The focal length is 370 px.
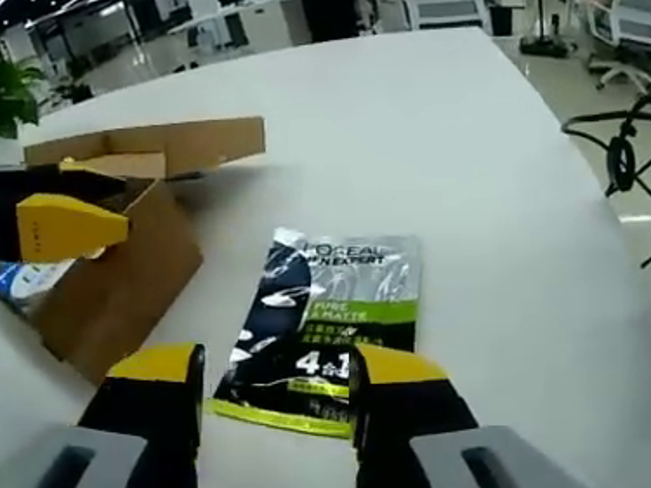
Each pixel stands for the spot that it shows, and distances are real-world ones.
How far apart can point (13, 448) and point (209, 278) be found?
23.5cm

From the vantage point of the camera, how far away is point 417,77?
0.55m

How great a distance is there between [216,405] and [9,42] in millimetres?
6445

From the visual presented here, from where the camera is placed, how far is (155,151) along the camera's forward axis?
0.45 m

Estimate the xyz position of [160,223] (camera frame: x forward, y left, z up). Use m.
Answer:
(0.261, 0.126, 0.014)

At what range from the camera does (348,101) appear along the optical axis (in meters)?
0.52

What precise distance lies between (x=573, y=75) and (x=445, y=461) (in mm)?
3026

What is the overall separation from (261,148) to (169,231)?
0.519 ft

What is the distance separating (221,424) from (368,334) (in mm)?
108

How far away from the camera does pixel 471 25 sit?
181.3 cm

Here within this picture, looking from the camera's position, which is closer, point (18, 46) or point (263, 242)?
point (263, 242)

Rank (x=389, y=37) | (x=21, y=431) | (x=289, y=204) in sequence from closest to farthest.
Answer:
(x=21, y=431)
(x=289, y=204)
(x=389, y=37)

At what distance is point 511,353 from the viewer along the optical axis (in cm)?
20.0

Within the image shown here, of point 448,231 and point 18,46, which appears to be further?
point 18,46

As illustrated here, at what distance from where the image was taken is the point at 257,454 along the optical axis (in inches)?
7.25

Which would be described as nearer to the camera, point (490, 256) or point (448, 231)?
point (490, 256)

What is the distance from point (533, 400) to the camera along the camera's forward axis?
174mm

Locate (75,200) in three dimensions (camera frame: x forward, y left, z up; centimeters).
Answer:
(13.1, 10.7, 1.5)

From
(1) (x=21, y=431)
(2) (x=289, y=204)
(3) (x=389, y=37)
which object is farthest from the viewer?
(3) (x=389, y=37)

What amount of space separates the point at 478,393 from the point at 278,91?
1.926 ft

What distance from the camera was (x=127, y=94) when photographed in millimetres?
939

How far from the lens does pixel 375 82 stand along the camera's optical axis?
555 millimetres

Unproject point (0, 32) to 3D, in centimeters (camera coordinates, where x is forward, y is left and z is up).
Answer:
(318.5, 492.8, 308.7)
